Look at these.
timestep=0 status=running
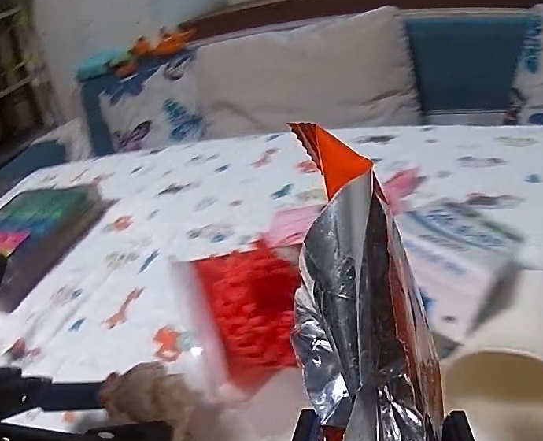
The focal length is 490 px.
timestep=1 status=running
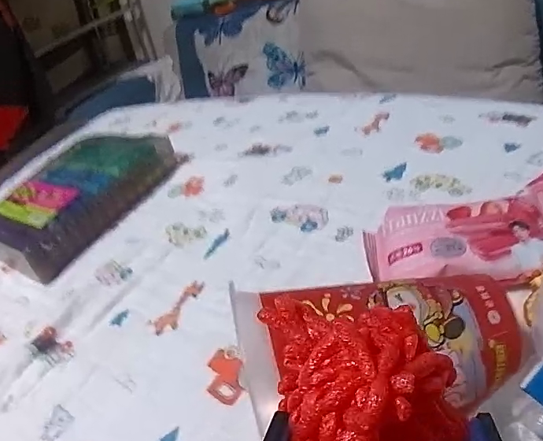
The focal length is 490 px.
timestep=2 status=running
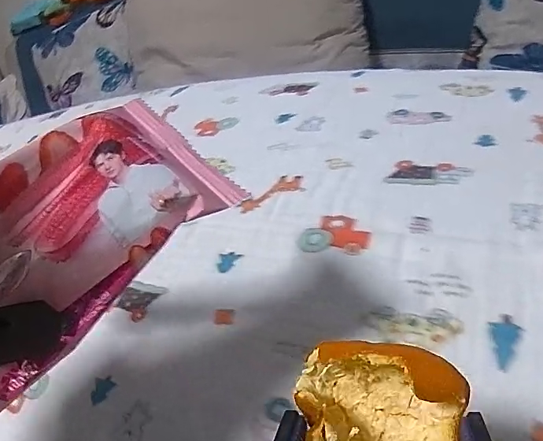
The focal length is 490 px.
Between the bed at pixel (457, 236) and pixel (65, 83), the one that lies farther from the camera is pixel (65, 83).
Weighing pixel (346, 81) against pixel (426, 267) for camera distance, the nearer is pixel (426, 267).
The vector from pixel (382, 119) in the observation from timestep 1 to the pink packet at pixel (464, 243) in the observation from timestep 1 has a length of 10.8 in.
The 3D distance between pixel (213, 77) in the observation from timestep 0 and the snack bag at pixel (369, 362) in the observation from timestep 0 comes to 53.3 in.
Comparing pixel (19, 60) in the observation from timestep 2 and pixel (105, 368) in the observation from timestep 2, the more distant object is pixel (19, 60) in the observation from timestep 2.
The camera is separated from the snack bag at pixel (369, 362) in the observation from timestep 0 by 3.5 in.
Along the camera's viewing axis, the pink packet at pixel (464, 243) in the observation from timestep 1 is 10.4 in out.
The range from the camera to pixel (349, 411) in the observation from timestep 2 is 4.4 in.
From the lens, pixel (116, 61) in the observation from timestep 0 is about 65.9 in away.
